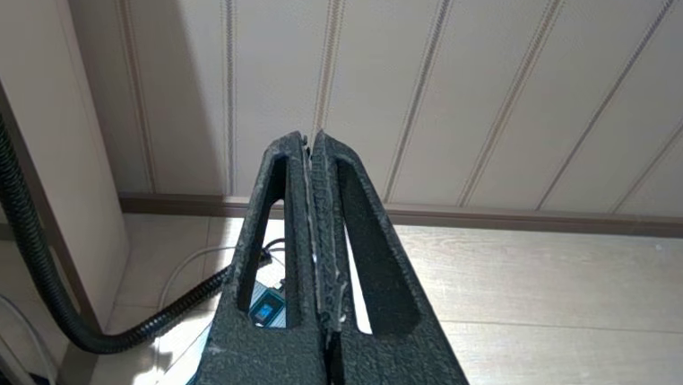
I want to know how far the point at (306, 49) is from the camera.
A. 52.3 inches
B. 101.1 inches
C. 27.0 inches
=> C.
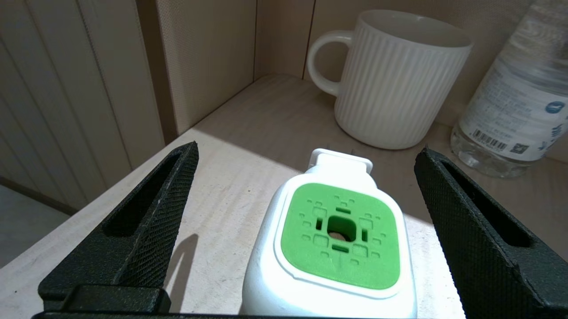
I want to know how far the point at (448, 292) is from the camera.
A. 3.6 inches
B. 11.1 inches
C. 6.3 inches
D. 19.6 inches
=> C.
